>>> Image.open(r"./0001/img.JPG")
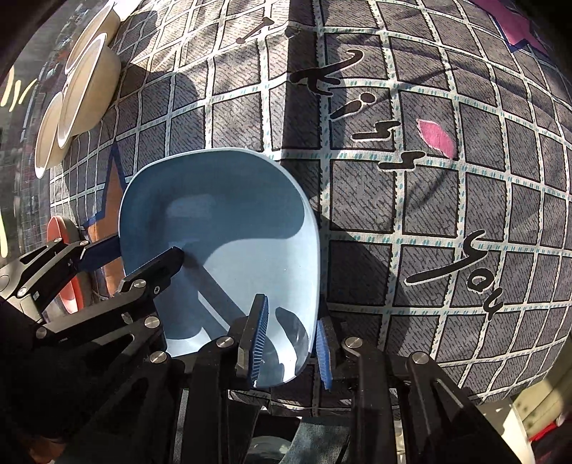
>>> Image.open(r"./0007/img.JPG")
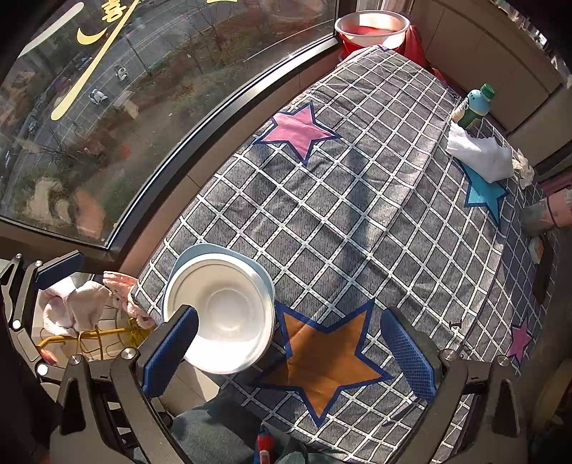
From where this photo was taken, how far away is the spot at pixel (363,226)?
approx. 27.0 centimetres
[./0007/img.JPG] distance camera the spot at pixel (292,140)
approx. 28.7 centimetres
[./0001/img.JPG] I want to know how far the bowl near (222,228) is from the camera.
approx. 13.8 centimetres
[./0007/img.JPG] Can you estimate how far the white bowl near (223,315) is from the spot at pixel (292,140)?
approx. 24.8 centimetres
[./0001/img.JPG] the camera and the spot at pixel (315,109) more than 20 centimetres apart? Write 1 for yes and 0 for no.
0
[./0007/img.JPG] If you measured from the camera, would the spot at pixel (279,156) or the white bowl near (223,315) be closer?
the white bowl near (223,315)
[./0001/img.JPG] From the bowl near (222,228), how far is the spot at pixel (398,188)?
approx. 11.3 centimetres
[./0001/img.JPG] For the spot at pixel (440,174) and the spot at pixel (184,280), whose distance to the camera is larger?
the spot at pixel (184,280)
